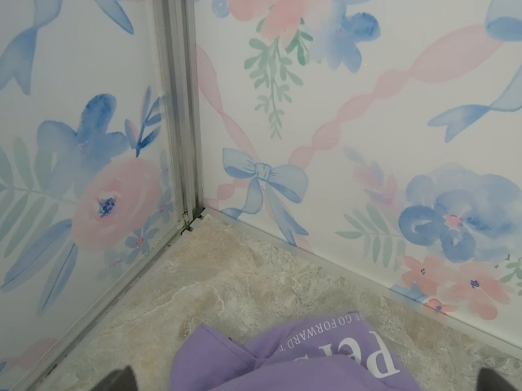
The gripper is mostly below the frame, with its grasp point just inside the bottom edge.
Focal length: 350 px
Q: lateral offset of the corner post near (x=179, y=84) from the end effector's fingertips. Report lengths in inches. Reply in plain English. 6.1 in left.
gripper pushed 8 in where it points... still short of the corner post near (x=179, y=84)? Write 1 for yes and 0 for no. 1
